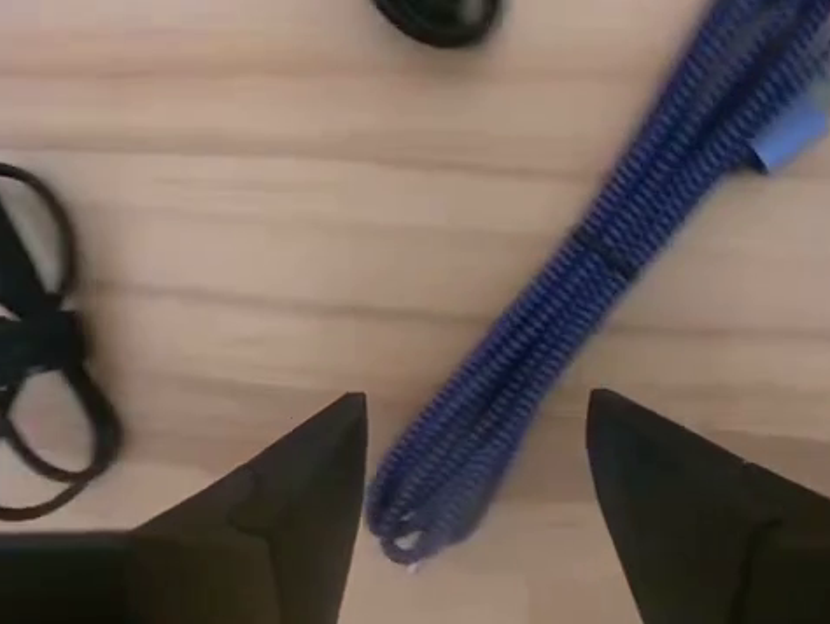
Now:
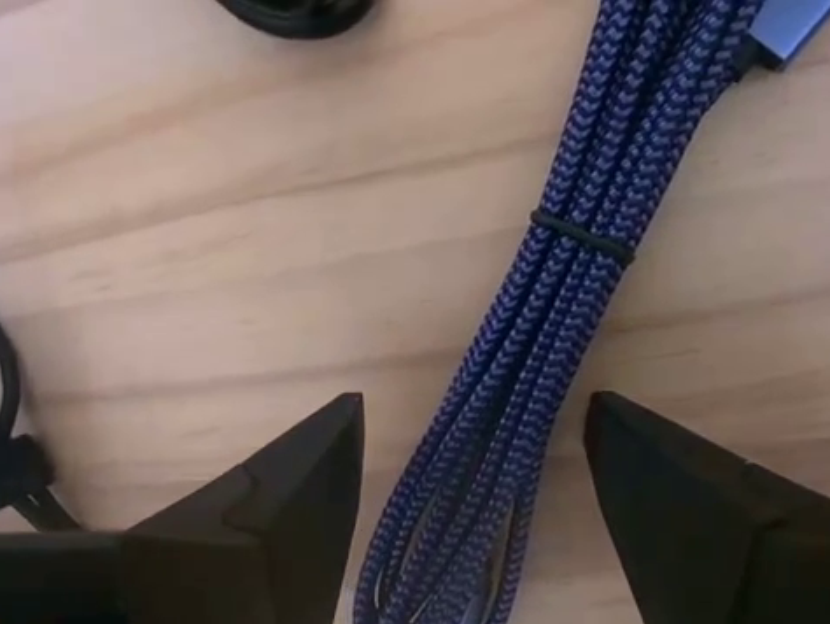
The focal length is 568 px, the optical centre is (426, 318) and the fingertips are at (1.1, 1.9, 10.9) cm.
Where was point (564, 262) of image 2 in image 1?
[589, 272]
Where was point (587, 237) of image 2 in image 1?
[611, 258]
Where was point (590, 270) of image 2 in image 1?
[607, 283]
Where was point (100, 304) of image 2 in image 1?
[168, 209]
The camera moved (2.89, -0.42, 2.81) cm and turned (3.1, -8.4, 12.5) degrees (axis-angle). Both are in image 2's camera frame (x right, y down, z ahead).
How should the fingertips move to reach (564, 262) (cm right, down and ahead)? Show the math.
Match in image 1: (589, 272)
Lens distortion: small
Without the rotation = (589, 272) rotated by (-3.1, 8.4, -12.5) degrees = (671, 256)
Shift in x = 671 − 564 = 107 px
Pixels from centre = 671 − 426 = 245 px
Depth = (focal length × move right − pixels from centre × move ahead) ÷ shift = (568 × 2.89 − 245 × 2.81) ÷ 107 = (1641.52 − 688.45) ÷ 107 = 953.07 ÷ 107 = 8.9 cm
Right of the camera = (x − centre x) × depth ÷ focal length = (564 − 426) × 8.9 ÷ 568 = 2.2 cm
Down from the camera = (y − centre y) × depth ÷ focal length = (262 − 318) × 8.9 ÷ 568 = -0.9 cm
From the fingertips = (right, down, depth) − fingertips = (2.2, -0.9, 8.9) − (1.1, 1.9, 10.9) = (1.1, -2.8, -2.0) cm
Between the fingers? no
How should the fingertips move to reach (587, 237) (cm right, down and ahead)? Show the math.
Match in image 1: (611, 258)
Lens distortion: small
Without the rotation = (611, 258) rotated by (-3.1, 8.4, -12.5) degrees = (691, 236)
Shift in x = 691 − 587 = 104 px
Pixels from centre = 691 − 426 = 265 px
Depth = (focal length × move right − pixels from centre × move ahead) ÷ shift = (568 × 2.89 − 265 × 2.81) ÷ 104 = (1641.52 − 744.65) ÷ 104 = 896.87 ÷ 104 = 8.6 cm
Right of the camera = (x − centre x) × depth ÷ focal length = (587 − 426) × 8.6 ÷ 568 = 2.4 cm
Down from the camera = (y − centre y) × depth ÷ focal length = (237 − 318) × 8.6 ÷ 568 = -1.2 cm
From the fingertips = (right, down, depth) − fingertips = (2.4, -1.2, 8.6) − (1.1, 1.9, 10.9) = (1.3, -3.1, -2.3) cm
Between the fingers? no
